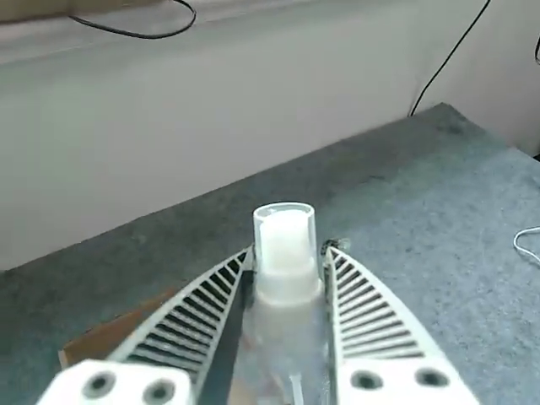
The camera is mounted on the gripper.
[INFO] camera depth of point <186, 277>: 44.6 cm
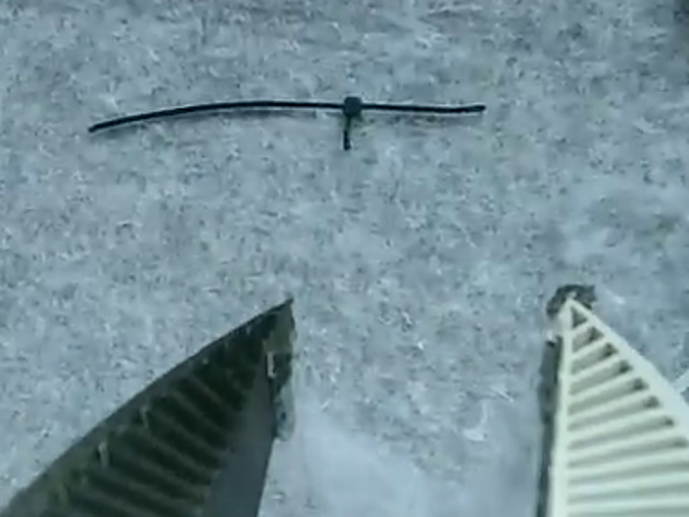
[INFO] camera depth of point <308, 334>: 23.2 cm
